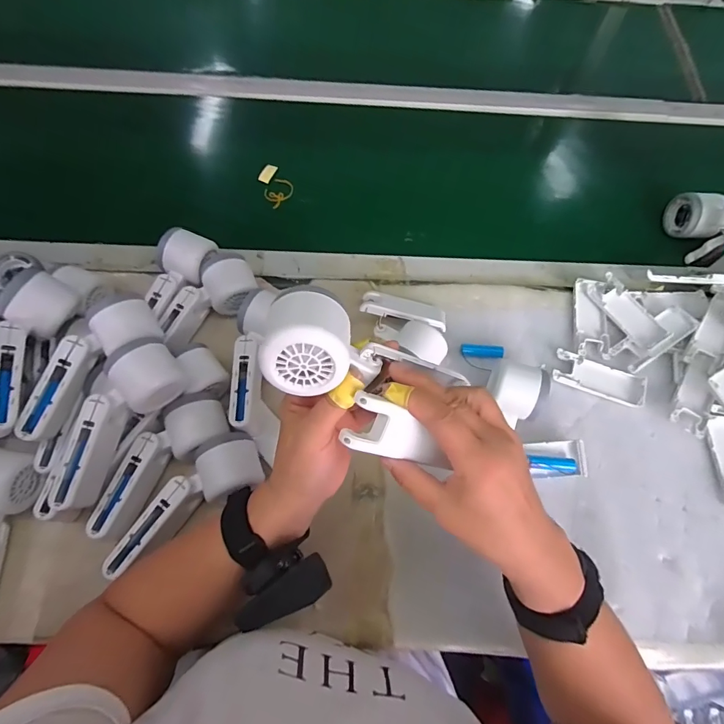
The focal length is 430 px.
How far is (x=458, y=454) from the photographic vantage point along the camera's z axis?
0.873 ft

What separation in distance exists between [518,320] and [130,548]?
0.48m

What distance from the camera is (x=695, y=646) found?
39.9 cm

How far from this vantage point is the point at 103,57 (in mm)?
1097

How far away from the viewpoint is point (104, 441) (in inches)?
15.47

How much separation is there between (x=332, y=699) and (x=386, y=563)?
166 mm

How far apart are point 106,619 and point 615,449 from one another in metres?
0.51

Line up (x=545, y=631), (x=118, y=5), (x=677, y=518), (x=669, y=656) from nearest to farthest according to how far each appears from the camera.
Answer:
(x=545, y=631) → (x=669, y=656) → (x=677, y=518) → (x=118, y=5)

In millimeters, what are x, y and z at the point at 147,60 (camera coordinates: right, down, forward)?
(-569, -798, 1130)

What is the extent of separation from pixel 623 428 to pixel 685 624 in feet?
0.63

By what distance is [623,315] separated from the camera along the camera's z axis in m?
0.52

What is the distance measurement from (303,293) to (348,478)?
0.25m

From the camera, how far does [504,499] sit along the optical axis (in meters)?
0.26

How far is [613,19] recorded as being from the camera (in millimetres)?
833

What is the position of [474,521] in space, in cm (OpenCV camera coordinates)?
(7.0, 10.0, 26.6)

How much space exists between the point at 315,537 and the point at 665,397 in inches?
16.64

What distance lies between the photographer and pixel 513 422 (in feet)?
1.50

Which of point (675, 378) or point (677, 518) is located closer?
point (677, 518)

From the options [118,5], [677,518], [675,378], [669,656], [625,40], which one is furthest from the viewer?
[118,5]

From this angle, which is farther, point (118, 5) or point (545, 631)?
point (118, 5)

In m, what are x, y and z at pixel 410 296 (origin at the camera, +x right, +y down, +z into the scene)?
(0.061, -0.084, 0.543)

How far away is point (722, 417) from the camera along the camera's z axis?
19.16 inches

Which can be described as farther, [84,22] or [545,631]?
[84,22]
